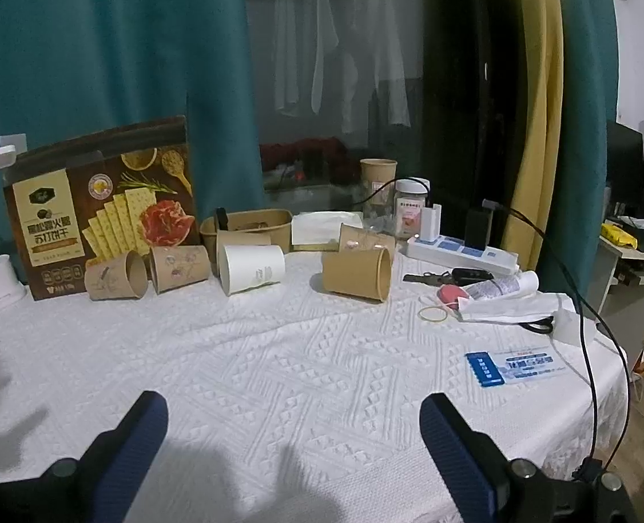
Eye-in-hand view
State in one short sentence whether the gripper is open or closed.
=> The gripper is open.
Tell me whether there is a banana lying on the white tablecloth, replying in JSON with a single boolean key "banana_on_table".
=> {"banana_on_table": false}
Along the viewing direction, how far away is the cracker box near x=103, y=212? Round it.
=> In this image, the depth of the cracker box near x=103, y=212 is roughly 19 inches.
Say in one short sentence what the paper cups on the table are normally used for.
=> They are normally used for holding drinks.
